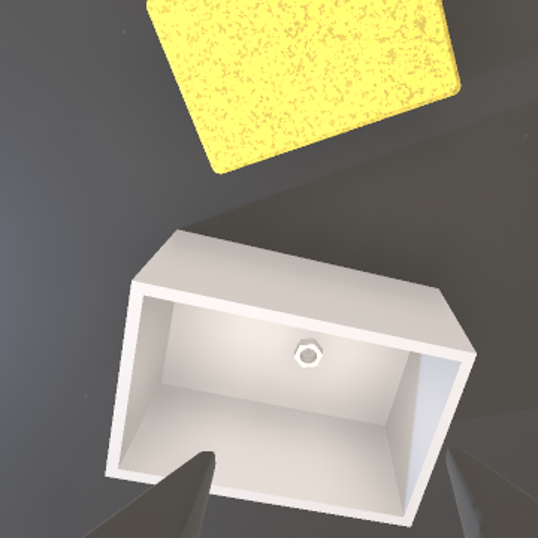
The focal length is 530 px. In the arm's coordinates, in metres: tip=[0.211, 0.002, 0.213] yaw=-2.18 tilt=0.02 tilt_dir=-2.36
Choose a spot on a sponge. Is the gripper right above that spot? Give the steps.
Sponge: pixel (301, 67)
Spot straight below the gripper: (324, 306)
Offset right in the image ≈ -0.009 m
Offset up in the image ≈ 0.114 m
Image right, in the arm's axes = (cos(yaw), sin(yaw)) = (cos(-2.18), sin(-2.18)) = (-0.572, -0.820)
Image up, in the arm's axes = (-sin(yaw), cos(yaw)) = (0.820, -0.572)
Move = offset right * image right + offset up * image up = -0.009 * (-0.572, -0.820) + 0.114 * (0.820, -0.572) = (0.099, -0.058) m
Target = tip + move = (0.211, 0.002) + (0.099, -0.058) = (0.310, -0.056) m
Distance to move = sqrt(0.099^2 + (-0.058)^2) = 0.115 m
Lined up (within 0.02 m)? 0.115 >= 0.02, so no
